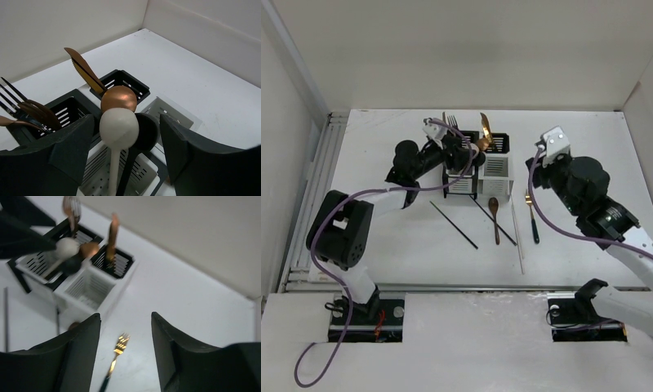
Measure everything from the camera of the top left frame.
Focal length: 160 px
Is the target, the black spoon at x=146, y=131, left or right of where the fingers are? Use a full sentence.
Horizontally, the black spoon at x=146, y=131 is offset from the gripper to the right.
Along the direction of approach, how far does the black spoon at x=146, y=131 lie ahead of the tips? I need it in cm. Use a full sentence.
To be level with the black spoon at x=146, y=131, the gripper must still advance 1.1 centimeters.
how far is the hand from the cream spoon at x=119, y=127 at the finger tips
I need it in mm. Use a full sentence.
The separation between the fingertips and the cream spoon at x=119, y=127 measures 31 millimeters.
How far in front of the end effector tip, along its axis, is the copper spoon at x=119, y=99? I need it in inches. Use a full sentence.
Measured along the approach axis, the fingertips are short of the copper spoon at x=119, y=99 by 2.1 inches.
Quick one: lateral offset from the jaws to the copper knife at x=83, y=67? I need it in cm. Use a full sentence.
The left/right displacement of the copper knife at x=83, y=67 relative to the tool tip is 7.0 centimeters to the left.
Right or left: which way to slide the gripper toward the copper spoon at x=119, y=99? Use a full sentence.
To grasp the copper spoon at x=119, y=99, the jaws have to slide left.
